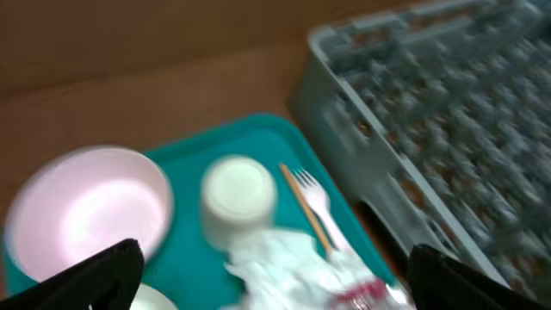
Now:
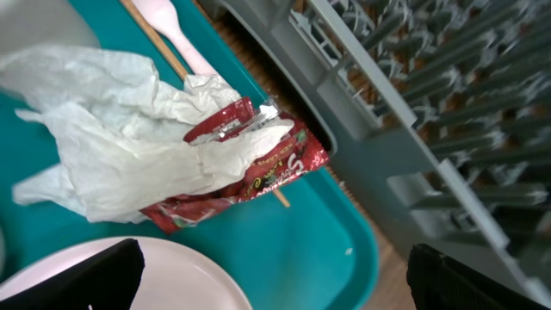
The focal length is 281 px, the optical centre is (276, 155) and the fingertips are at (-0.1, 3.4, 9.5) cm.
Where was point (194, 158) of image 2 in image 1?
out of view
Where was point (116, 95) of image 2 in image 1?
[283, 259]
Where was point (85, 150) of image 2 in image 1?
[263, 303]
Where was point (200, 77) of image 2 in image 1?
[344, 256]
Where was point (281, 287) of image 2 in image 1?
out of view
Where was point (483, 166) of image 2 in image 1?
out of view
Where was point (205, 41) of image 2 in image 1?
[346, 224]
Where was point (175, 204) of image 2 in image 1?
out of view
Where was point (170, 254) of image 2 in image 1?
out of view
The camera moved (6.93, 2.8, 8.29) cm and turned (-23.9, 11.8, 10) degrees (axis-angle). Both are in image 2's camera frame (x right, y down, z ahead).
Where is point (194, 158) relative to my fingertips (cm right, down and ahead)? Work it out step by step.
Same point in image 1: out of view, so can't triangulate
Depth ≈ 18.2 cm
Right of the camera = (x − centre x) × depth ÷ focal length = (194 − 276) × 18.2 ÷ 281 = -5.3 cm
Down from the camera = (y − centre y) × depth ÷ focal length = (158 − 155) × 18.2 ÷ 281 = 0.2 cm
Offset = (right, down, depth) − fingertips = (-5.3, 0.2, 18.2) − (-0.1, 3.4, 9.5) = (-5.2, -3.2, 8.7) cm
If I closed now, would that point be between the fingertips? no
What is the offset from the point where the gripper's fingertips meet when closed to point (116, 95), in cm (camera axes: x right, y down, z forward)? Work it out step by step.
Same point in image 1: (283, 259)
Lens distortion: small
Without the rotation = (283, 259) rotated by (23.9, -11.8, -10) degrees = (233, 140)
Parallax in x = 233 − 116 = 117 px
Pixels from centre = 233 − 276 = -43 px
Depth = (focal length × move right − pixels from centre × move ahead) ÷ parallax = (281 × 6.93 − (-43) × 8.29) ÷ 117 = (1947.33 − (-356.47)) ÷ 117 = 2303.8 ÷ 117 = 19.7 cm
Right of the camera = (x − centre x) × depth ÷ focal length = (116 − 276) × 19.7 ÷ 281 = -11.2 cm
Down from the camera = (y − centre y) × depth ÷ focal length = (95 − 155) × 19.7 ÷ 281 = -4.2 cm
Offset = (right, down, depth) − fingertips = (-11.2, -4.2, 19.7) − (-0.1, 3.4, 9.5) = (-11.1, -7.6, 10.2) cm
If I closed now, would that point be between the fingertips? no
